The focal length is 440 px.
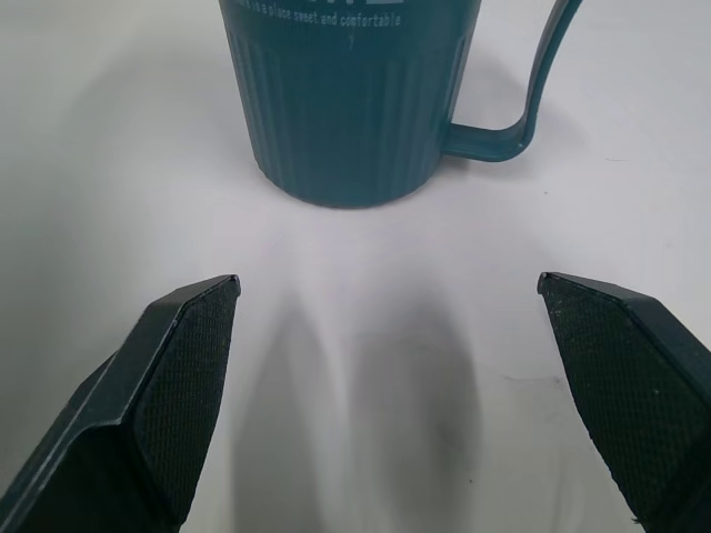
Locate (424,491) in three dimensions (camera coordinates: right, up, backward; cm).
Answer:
(1.8, -5.3, -10.2)

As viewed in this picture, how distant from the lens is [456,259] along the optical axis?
0.140m

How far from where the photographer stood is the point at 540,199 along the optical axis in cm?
15.4

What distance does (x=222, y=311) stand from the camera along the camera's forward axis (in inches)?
3.57

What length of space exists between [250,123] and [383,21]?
0.064 meters

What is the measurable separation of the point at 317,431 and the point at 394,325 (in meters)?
0.036

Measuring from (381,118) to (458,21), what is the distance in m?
0.030

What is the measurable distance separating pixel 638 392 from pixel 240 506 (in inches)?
3.32

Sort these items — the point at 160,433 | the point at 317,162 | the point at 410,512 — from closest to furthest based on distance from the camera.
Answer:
the point at 160,433, the point at 410,512, the point at 317,162

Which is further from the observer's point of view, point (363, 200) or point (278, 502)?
point (363, 200)

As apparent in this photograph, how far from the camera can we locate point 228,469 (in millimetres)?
104

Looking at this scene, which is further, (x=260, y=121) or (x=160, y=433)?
(x=260, y=121)

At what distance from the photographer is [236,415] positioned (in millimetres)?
111

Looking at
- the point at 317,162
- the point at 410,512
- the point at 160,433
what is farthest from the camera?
the point at 317,162

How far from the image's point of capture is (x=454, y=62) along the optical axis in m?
0.120

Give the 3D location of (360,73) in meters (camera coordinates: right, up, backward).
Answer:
(0.003, 0.047, -0.108)

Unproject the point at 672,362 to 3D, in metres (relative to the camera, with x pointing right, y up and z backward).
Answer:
(0.046, -0.014, -0.062)

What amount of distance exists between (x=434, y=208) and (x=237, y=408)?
91mm

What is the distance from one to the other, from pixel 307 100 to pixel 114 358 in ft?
0.268

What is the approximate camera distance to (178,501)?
6.7 cm

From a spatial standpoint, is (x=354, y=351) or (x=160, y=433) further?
(x=354, y=351)

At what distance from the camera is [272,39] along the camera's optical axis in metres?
0.105

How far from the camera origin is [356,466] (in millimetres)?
105
